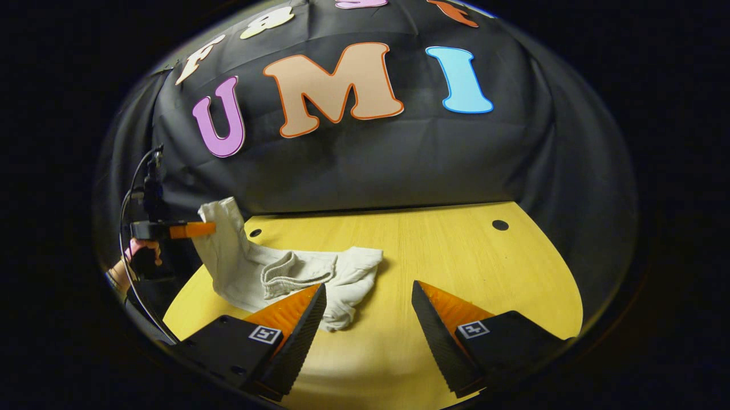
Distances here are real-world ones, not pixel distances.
The estimated distance from the spot at (255,285) to the spot at (279,283) is 9.5 cm.
The distance from the camera to the off-white trousers at (296,273) comes out to 39.8 cm.
From the viewpoint of this photo, the yellow table at (456,256) is 36.7 cm away.
The vector from the off-white trousers at (296,273) to the yellow table at (456,256) has a length of 37.3 cm.
The distance from the camera to the spot at (255,285) exceeds that to the spot at (370,322) by 8.2 cm.
As the crow flies, the spot at (490,306) to the spot at (370,322) is 22.5 cm.
